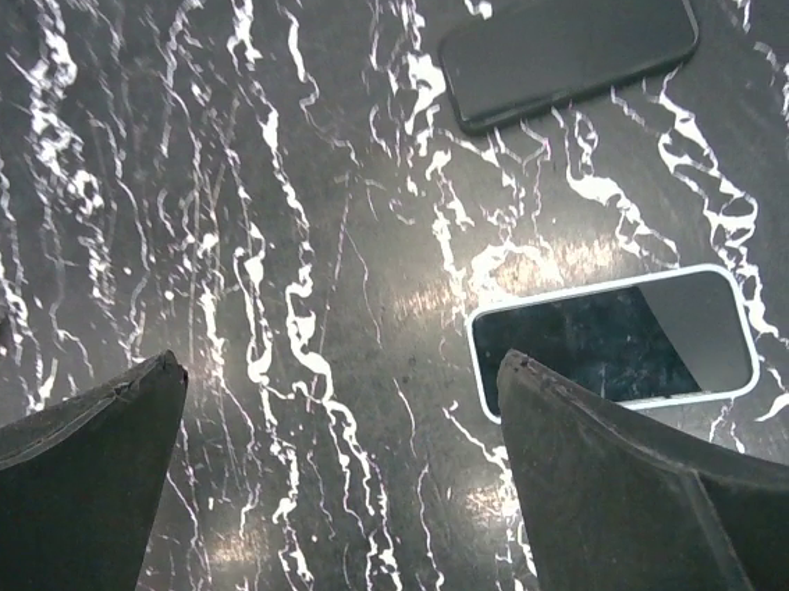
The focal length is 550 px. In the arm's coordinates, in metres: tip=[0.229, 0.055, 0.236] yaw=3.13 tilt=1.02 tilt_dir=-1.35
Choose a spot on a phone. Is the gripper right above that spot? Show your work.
Phone: pixel (619, 27)
Where the gripper would land: (460, 362)
Error right in the picture: about 0.107 m
Error up in the picture: about 0.212 m
Picture right, in the arm's axes = (cos(yaw), sin(yaw)) = (cos(3.13), sin(3.13)) = (-1.000, 0.012)
Picture up, in the arm's axes = (-sin(yaw), cos(yaw)) = (-0.012, -1.000)
Move = error right * picture right + error up * picture up = 0.107 * (-1.000, 0.012) + 0.212 * (-0.012, -1.000) = (-0.110, -0.211) m
New position = tip + move = (0.229, 0.055) + (-0.110, -0.211) = (0.119, -0.156) m
Length of the move = sqrt((-0.110)^2 + (-0.211)^2) = 0.238 m
Lined up (within 0.02 m)? 0.238 >= 0.02, so no
